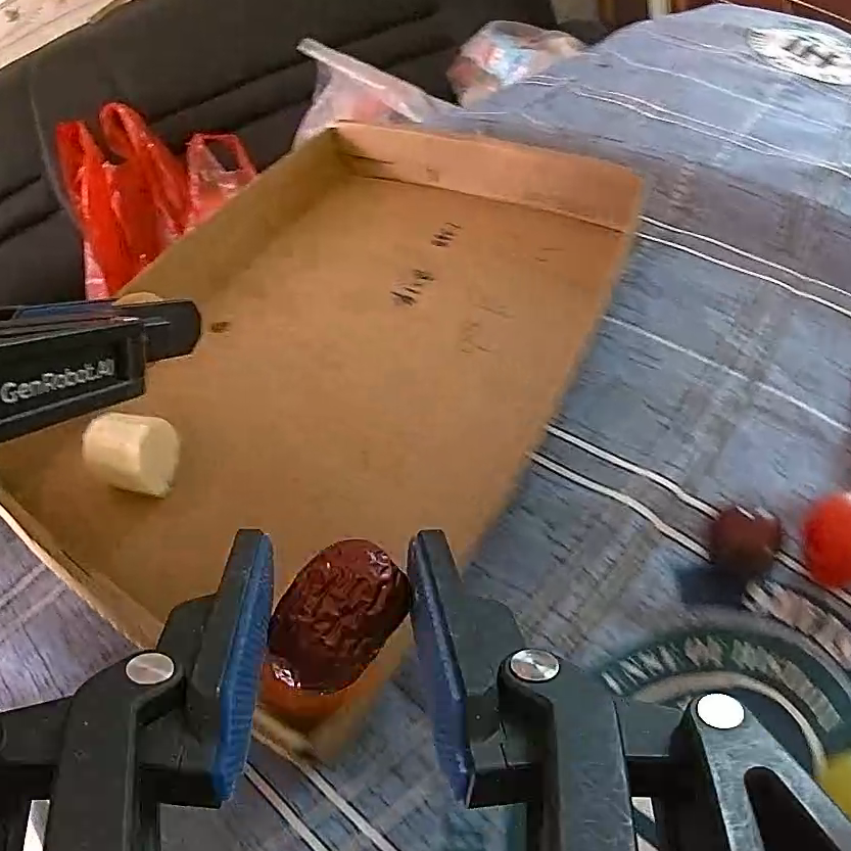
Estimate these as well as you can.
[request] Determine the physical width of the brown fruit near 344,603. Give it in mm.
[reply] I'd say 20 mm.
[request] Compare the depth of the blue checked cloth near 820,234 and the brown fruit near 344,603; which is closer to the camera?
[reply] That's the brown fruit.
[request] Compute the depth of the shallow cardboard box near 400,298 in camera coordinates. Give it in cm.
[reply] 30.8 cm, roughly.
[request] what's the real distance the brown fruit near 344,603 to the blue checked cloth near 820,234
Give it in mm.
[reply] It's about 324 mm.
